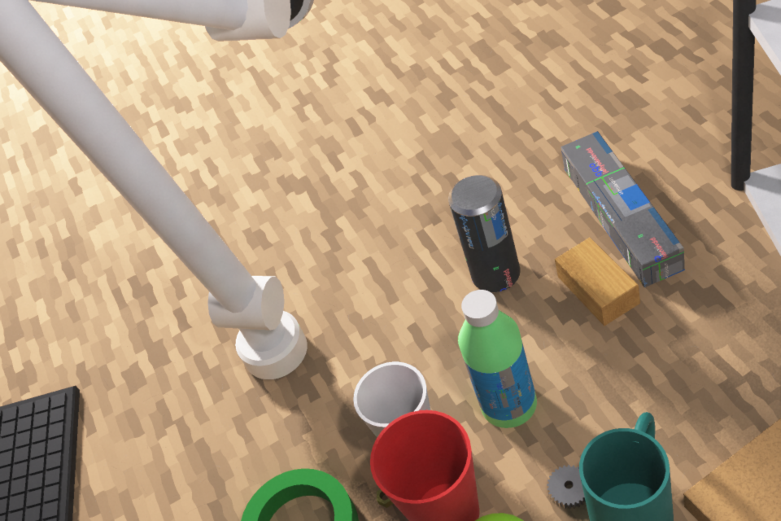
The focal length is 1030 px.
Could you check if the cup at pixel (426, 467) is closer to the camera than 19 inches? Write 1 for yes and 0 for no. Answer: 0
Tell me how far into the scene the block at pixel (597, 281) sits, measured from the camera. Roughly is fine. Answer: 40 inches
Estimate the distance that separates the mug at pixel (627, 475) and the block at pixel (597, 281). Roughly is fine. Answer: 8 inches
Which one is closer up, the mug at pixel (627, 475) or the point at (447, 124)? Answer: the mug at pixel (627, 475)
